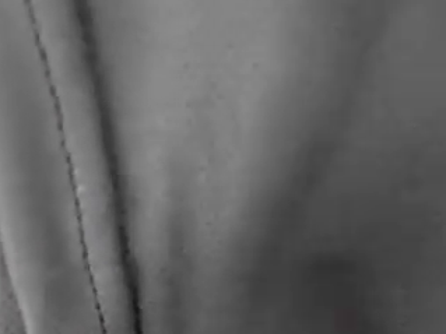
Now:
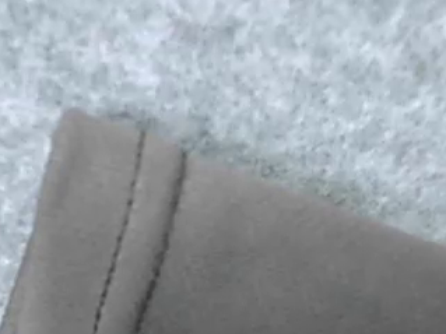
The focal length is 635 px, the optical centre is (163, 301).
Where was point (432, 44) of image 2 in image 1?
out of view
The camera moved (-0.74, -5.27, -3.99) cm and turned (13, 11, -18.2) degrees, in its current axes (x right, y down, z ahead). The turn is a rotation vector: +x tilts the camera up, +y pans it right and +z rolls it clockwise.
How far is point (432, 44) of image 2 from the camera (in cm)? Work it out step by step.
Match in image 1: out of view, so can't triangulate
Depth ≈ 10.4 cm
